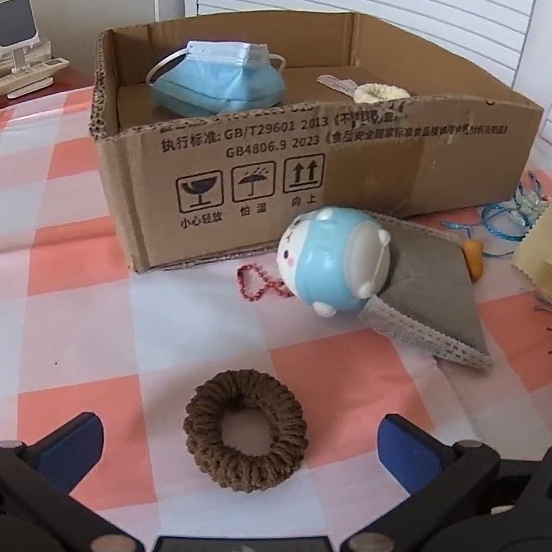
To get the blue-and-white plush toy sharp after focusing on the blue face mask, would the focus have to move farther out?
no

If the arm on the image's left takes whichever of the two is further left, which does it take, the blue face mask or the blue-and-white plush toy?
the blue face mask

Were the photo reflected across its vertical midline, where would the pink-and-white checked cloth at (17, 323) end up, left or right?
right

First claim: the blue face mask is closer to the camera than the brown scrunchie. Second claim: the brown scrunchie is closer to the camera than the blue face mask. Which should be accepted, the second claim or the first claim?
the second claim

Sweeping a vertical line from the image's left edge toward its right, would it reach the brown scrunchie before the blue-and-white plush toy?
yes

With a gradient filter shading the upper part of the frame, which of the brown scrunchie or the blue-and-white plush toy receives heavier shading?
the blue-and-white plush toy

